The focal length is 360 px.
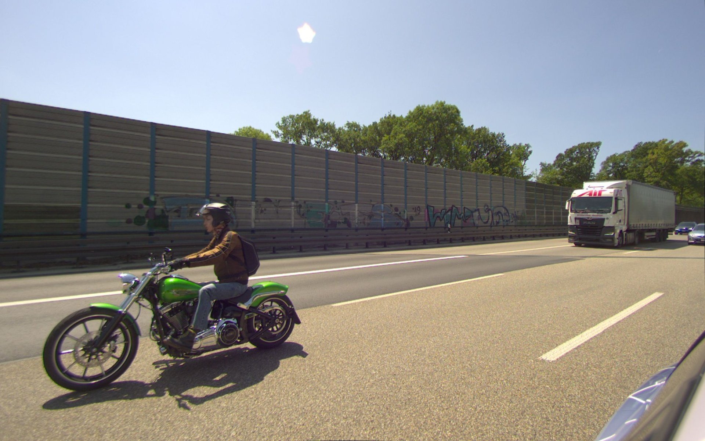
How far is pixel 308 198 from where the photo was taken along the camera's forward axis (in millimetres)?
17857

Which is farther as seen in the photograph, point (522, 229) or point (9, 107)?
point (522, 229)

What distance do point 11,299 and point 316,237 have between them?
1075cm

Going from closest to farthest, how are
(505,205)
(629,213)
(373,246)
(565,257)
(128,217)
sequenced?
(128,217)
(565,257)
(373,246)
(629,213)
(505,205)

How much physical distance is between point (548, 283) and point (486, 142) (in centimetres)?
6749

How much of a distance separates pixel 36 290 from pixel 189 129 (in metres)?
8.24

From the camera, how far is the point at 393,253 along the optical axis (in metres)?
16.7

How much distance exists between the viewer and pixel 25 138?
36.7 feet

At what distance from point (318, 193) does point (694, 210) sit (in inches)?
3804

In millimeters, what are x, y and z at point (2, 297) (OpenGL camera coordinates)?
(-6642, -1492, -7014)

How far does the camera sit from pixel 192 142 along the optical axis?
14410mm

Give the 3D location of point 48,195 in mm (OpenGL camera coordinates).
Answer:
(-9470, 621, -11526)

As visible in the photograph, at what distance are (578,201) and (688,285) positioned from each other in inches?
646

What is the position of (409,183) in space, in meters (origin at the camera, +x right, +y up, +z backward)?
(3.81, 1.94, -22.66)

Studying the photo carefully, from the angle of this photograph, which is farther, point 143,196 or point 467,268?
point 143,196

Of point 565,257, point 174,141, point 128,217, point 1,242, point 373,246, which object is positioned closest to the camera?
point 1,242

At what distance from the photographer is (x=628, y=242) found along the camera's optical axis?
73.8ft

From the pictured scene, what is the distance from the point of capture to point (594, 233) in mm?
21606

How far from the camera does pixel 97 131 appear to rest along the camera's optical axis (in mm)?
12415

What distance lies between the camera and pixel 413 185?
22.9 m

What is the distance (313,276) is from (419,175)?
15428 millimetres

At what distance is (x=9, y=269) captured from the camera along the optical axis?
10585 millimetres

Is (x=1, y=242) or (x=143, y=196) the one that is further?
(x=143, y=196)
